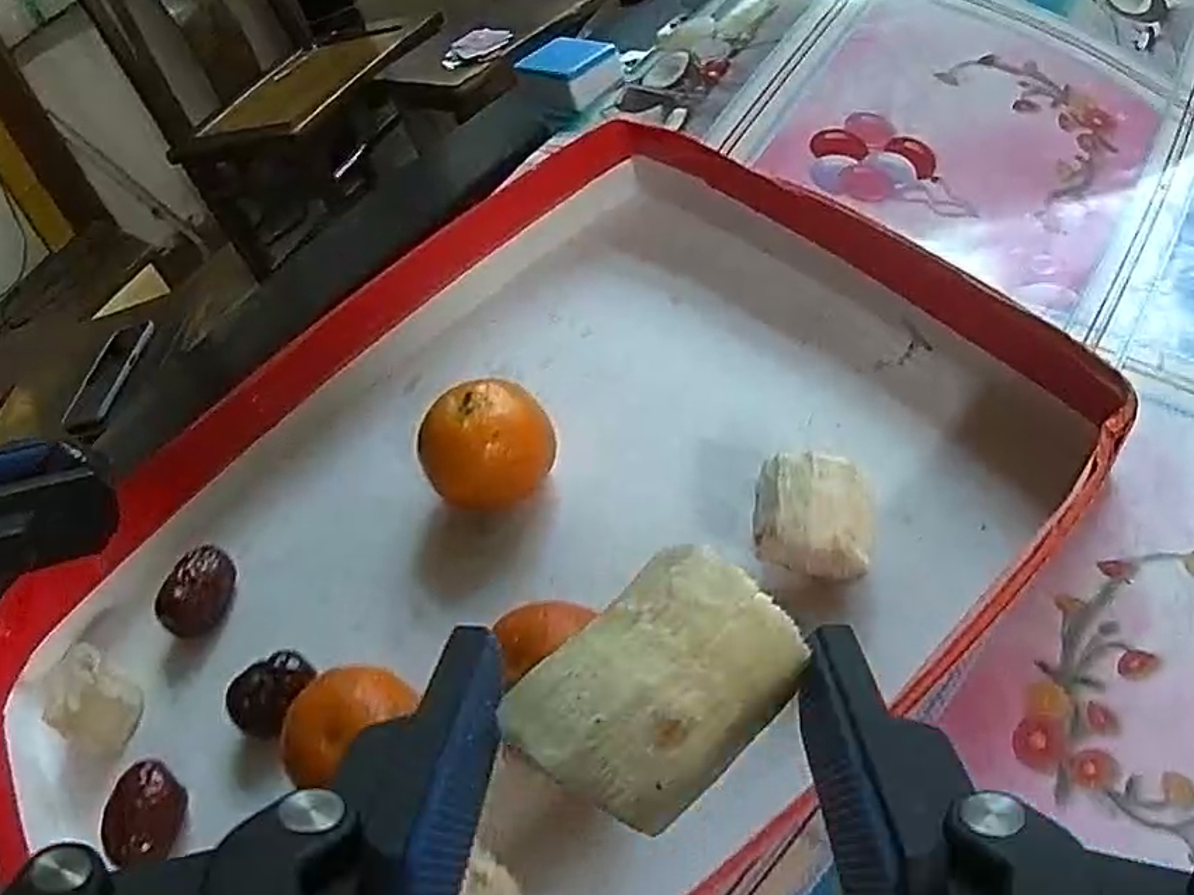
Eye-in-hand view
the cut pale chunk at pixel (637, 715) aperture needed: 1.4 inches.
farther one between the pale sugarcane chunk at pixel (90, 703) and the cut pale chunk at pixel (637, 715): The pale sugarcane chunk.
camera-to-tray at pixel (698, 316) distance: 10.3 inches.
